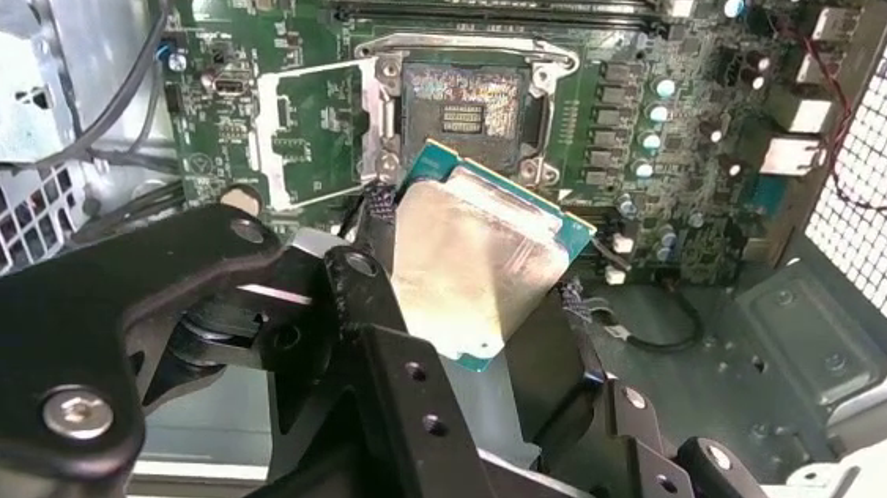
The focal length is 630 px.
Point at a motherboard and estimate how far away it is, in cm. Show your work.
Position in the image: (619, 71)
Edges: (169, 107), (835, 107)
Span in the image = 835 - 169 = 666 px
Actual span ≈ 30.1 cm
Depth = focal length × actual span / span in the image = 630 × 30.1 / 666 = 28.5 cm
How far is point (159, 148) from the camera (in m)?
0.329
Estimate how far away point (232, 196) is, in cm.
32.2
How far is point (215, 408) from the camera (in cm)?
25.9
